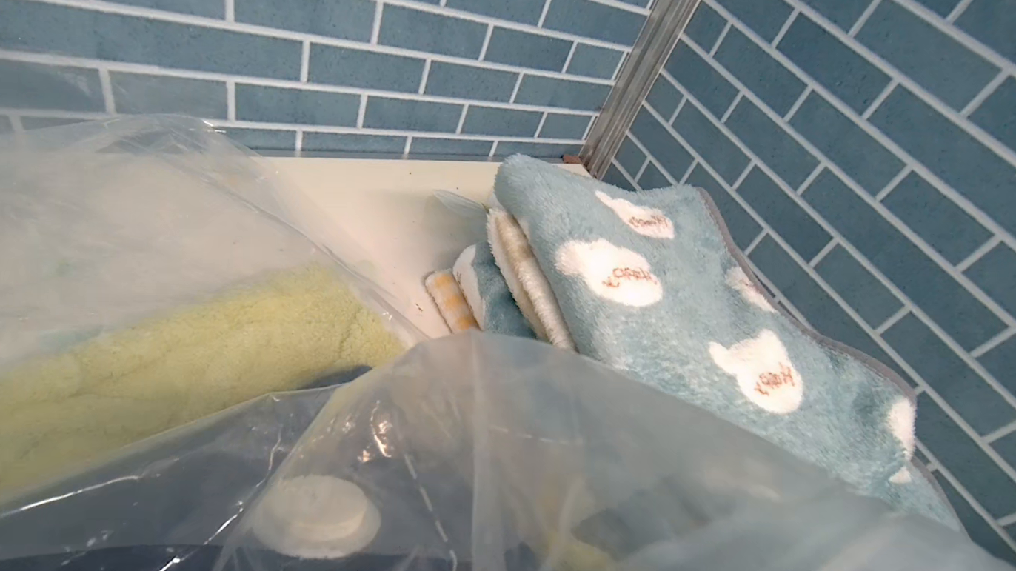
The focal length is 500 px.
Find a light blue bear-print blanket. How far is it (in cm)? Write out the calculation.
Position in the image: (666, 310)
Endpoints: (500, 200), (914, 410)
Size in the image = √((914 − 500)² + (410 − 200)²) = 464 px
Real size ≈ 30.3 cm
Depth = focal length × real size ÷ size in the image = 500 × 30.3 ÷ 464 = 32.7 cm
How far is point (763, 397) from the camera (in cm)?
30.6
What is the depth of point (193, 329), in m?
0.277
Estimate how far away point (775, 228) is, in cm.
56.2
